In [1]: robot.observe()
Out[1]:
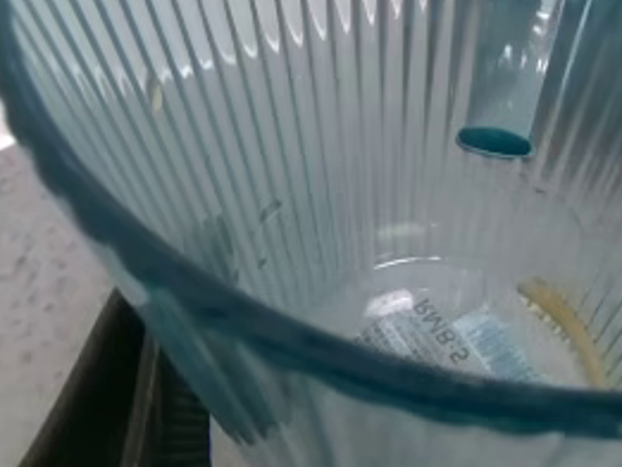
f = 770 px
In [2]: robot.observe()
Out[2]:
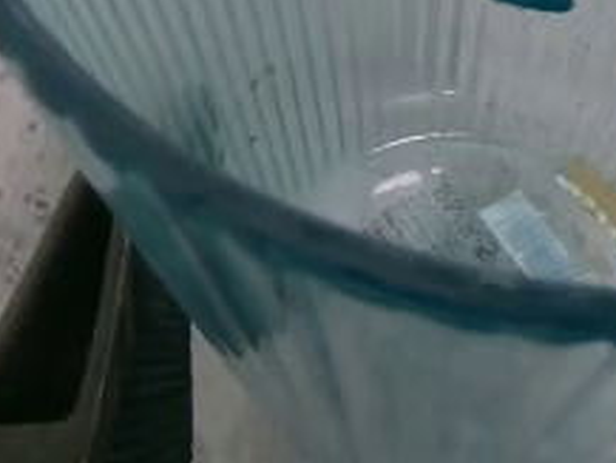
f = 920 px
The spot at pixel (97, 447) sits 0.078 m from the camera.
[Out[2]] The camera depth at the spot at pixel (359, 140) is 0.157 m.
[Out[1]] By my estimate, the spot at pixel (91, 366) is 0.092 m from the camera.
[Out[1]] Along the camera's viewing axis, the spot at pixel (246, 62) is 0.118 m out.
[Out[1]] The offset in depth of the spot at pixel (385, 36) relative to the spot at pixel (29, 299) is -0.161 m.
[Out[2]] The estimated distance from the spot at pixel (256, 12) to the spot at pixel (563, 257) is 0.065 m.
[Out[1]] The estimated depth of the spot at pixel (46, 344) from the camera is 0.282 m.
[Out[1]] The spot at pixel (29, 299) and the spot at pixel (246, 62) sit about 0.203 m from each other.
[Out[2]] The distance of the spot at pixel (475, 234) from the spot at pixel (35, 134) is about 0.096 m.
